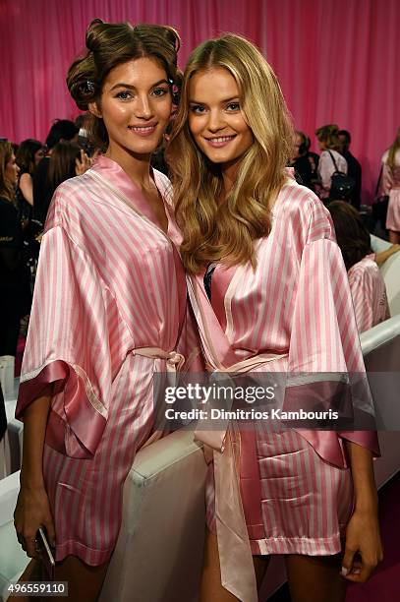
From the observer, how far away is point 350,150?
699 centimetres

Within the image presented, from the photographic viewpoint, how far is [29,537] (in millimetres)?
1344

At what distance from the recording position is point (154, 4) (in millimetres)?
7914

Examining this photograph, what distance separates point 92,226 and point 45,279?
16 centimetres

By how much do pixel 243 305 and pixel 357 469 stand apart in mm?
431

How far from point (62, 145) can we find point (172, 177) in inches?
92.0

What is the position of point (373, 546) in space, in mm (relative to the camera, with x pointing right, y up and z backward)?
(374, -528, -1362)

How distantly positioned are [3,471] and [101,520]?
36.3 inches

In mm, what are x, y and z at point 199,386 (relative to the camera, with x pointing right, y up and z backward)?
(-2, -211, -1574)

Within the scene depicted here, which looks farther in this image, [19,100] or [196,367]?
[19,100]

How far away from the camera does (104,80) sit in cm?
148

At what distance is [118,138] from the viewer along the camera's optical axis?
150 cm

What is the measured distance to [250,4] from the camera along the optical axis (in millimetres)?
7062

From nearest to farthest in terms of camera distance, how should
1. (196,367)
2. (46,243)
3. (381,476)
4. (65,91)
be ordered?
(46,243) → (196,367) → (381,476) → (65,91)

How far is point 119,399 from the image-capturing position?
139 cm

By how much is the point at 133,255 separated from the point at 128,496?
1.73 ft

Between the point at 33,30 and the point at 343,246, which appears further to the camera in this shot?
the point at 33,30

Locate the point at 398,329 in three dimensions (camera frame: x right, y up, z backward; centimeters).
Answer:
(70, -10, -222)

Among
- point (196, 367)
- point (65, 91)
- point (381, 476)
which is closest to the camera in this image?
point (196, 367)

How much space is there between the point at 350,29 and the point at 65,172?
165 inches

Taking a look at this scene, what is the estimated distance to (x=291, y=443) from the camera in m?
1.39

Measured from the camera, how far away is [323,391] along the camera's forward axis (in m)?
1.38
